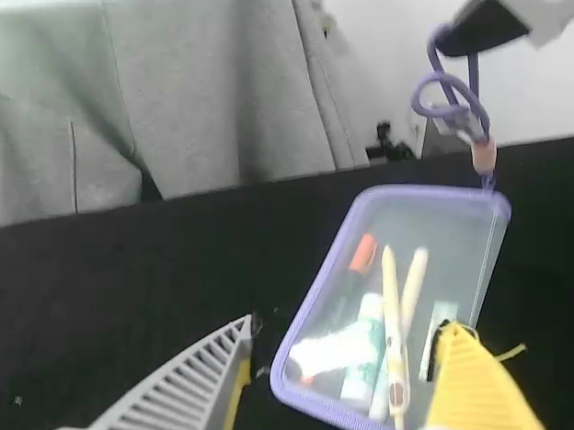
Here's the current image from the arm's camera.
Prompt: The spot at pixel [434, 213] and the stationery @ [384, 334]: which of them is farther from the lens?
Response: the spot at pixel [434, 213]

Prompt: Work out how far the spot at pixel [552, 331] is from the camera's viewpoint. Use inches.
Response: ~12.2 inches

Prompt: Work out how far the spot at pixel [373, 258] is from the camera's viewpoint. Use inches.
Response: ~15.1 inches

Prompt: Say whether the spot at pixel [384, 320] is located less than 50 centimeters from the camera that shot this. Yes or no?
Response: yes

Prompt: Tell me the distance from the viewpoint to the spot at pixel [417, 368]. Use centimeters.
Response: ~30.1 centimeters

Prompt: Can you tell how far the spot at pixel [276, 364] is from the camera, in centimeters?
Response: ~31.6 centimeters

